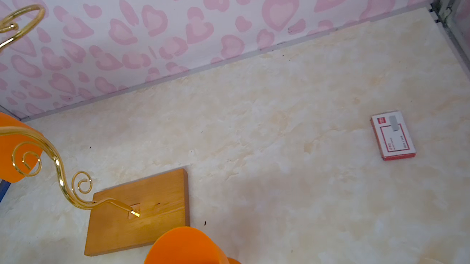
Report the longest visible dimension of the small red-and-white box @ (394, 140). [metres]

0.073 m

